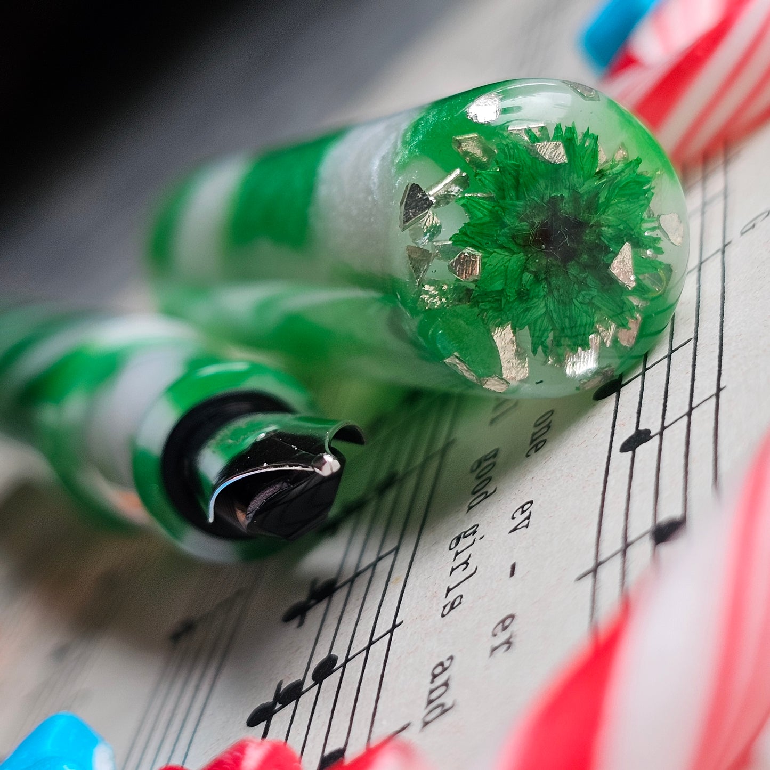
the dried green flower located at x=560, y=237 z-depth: 2.6 in.
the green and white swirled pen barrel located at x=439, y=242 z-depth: 2.6 in.
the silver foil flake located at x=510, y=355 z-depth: 2.7 in.
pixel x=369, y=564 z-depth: 2.9 in.
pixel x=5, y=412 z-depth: 3.6 in.
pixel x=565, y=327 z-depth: 2.7 in.
